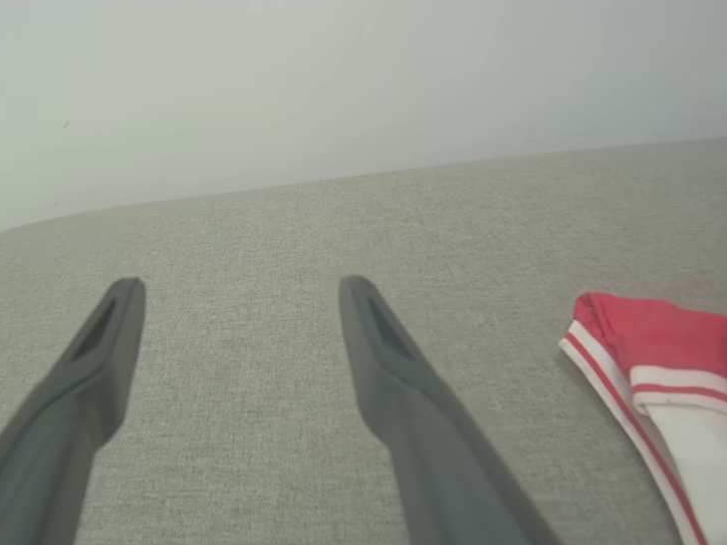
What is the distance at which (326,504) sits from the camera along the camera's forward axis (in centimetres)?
19.4

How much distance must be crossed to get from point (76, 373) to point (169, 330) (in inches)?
8.39

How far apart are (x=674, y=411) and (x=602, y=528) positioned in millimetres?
49

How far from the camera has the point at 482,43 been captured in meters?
0.578

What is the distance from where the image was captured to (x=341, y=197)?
1.367 feet

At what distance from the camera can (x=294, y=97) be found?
23.07 inches

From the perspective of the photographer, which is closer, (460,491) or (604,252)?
(460,491)

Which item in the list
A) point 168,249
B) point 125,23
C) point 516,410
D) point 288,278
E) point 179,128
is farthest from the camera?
point 179,128

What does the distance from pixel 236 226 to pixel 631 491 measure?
292 mm

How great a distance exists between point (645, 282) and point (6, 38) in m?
0.673

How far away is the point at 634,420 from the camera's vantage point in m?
0.214

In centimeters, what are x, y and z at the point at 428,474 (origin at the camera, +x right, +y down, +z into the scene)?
(0.9, 2.7, 7.0)

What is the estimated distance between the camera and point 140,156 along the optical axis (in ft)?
1.996

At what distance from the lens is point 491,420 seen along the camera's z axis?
222 mm

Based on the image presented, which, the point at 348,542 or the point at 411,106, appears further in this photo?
the point at 411,106

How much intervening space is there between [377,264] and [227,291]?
96 mm

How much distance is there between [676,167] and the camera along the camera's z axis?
1.325ft

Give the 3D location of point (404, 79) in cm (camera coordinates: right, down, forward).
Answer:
(4.8, -22.8, 59.1)

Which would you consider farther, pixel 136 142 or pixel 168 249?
pixel 136 142

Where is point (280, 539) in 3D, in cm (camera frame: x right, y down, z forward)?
(-3.1, 10.1, 18.4)

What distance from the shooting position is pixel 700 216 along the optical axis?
337mm

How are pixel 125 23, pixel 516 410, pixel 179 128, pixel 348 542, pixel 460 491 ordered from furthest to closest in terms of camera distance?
pixel 179 128 → pixel 125 23 → pixel 516 410 → pixel 348 542 → pixel 460 491

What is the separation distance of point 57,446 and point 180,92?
587mm
